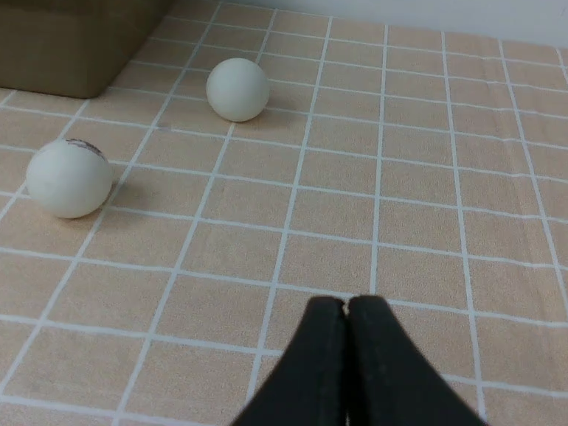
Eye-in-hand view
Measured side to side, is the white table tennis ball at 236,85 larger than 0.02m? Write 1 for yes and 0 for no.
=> 1
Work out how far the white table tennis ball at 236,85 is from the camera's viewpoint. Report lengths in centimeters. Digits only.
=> 41.4
